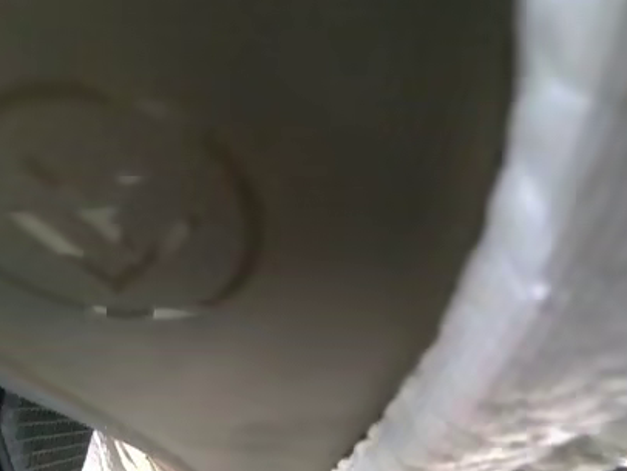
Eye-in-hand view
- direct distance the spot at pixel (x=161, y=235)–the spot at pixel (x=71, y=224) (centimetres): 1.0
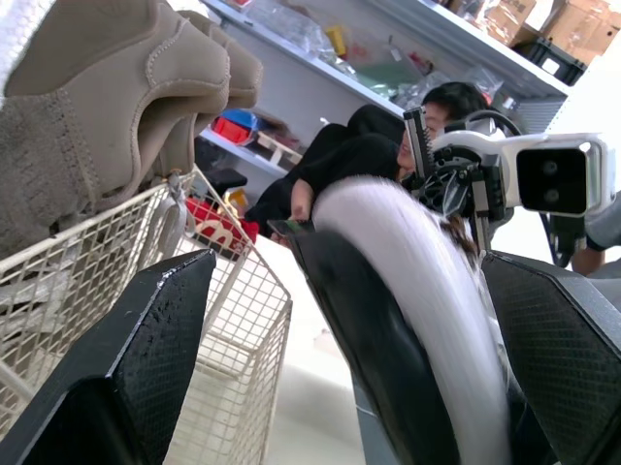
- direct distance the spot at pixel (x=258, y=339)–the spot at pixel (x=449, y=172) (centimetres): 30.5
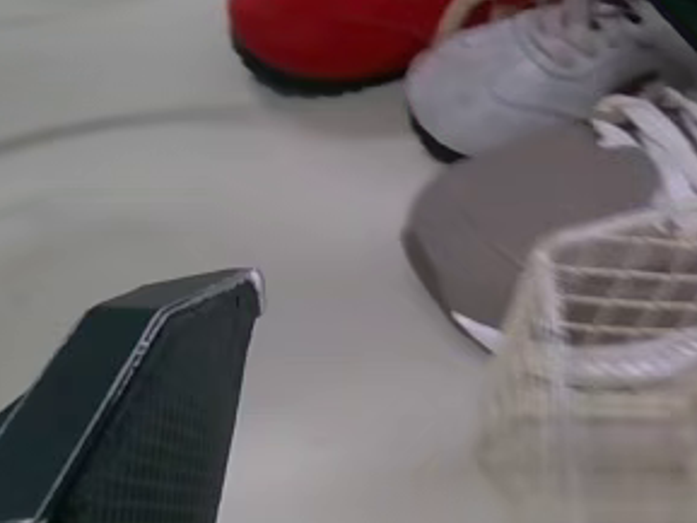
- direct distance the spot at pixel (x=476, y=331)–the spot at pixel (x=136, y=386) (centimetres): 23.7
